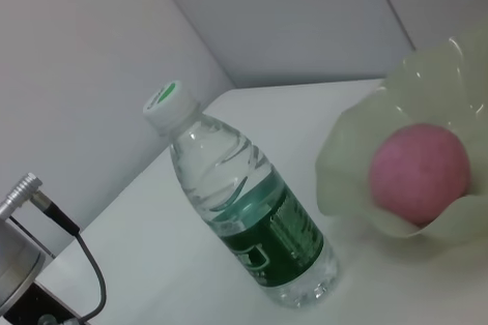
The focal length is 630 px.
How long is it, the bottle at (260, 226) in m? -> 0.180 meters
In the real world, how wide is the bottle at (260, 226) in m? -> 0.058 meters
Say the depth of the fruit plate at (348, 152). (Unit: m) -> 0.476 meters
